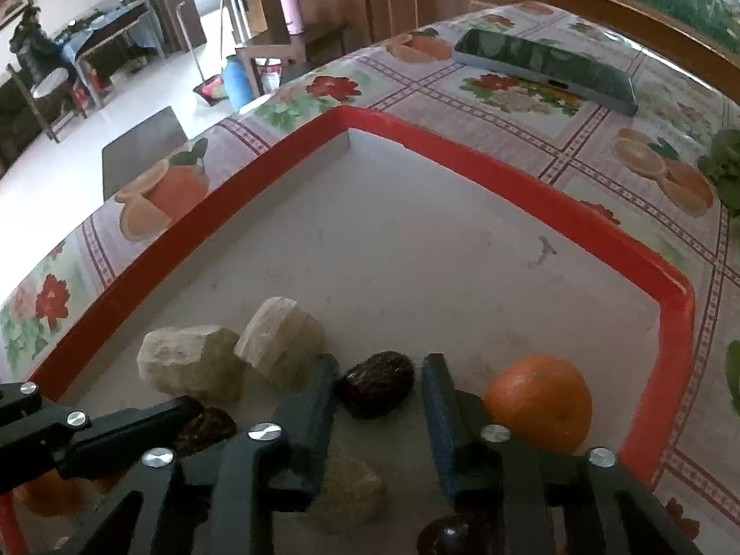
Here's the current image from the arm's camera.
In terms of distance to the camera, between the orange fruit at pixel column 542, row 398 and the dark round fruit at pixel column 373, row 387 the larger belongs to the dark round fruit.
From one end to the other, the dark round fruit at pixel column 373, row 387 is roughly 26 millimetres.
